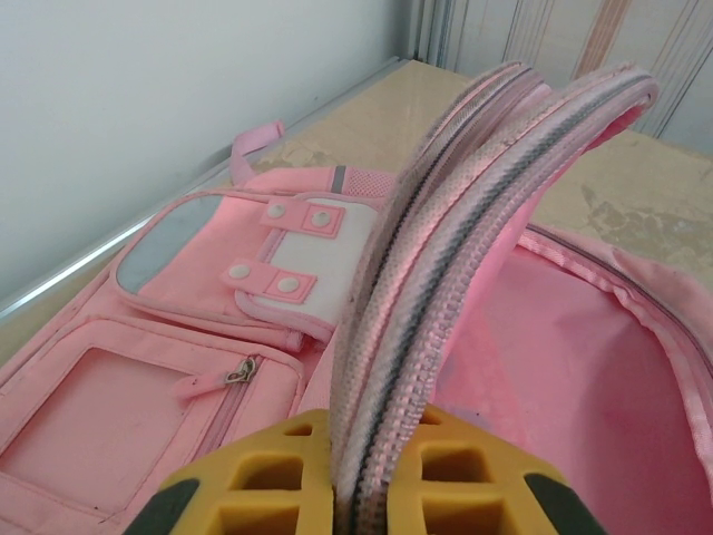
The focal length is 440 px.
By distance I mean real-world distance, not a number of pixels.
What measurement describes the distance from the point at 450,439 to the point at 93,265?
0.40 meters

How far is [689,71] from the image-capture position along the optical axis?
0.53 meters

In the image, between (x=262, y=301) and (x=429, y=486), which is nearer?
(x=429, y=486)

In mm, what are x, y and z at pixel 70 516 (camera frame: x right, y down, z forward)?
(-117, 105, 179)

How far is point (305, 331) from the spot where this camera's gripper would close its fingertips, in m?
0.14

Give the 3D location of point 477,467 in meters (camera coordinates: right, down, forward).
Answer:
(0.020, 0.032, 0.068)

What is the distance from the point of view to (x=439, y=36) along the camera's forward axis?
0.68m

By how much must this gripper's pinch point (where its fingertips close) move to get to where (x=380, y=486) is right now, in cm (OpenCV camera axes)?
(0.3, -0.3, -3.2)

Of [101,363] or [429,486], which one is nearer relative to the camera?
[429,486]

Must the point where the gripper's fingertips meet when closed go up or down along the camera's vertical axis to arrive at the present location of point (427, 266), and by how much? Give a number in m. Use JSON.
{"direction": "up", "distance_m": 0.034}

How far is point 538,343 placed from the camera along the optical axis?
263mm

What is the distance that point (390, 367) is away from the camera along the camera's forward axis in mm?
63

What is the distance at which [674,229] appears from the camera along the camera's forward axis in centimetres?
42.0

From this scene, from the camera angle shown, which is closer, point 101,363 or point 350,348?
point 350,348

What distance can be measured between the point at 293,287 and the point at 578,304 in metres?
0.18

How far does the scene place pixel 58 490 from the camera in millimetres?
185

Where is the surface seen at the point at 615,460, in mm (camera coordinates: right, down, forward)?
(133, 99, 216)

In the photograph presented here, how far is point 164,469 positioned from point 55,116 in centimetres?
32.4

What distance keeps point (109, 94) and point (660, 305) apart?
462mm

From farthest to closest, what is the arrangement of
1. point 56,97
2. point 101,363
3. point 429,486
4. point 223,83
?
point 223,83 → point 56,97 → point 101,363 → point 429,486

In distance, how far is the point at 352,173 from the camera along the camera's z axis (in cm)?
39.7

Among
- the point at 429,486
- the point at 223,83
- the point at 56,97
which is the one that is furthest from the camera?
the point at 223,83

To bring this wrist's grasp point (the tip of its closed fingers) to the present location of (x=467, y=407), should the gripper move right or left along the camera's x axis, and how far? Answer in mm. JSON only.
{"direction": "right", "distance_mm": 63}

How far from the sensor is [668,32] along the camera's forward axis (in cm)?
51.6

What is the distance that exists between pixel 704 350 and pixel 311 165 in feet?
1.23

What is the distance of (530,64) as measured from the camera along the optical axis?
0.63 metres

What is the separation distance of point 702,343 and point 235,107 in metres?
0.50
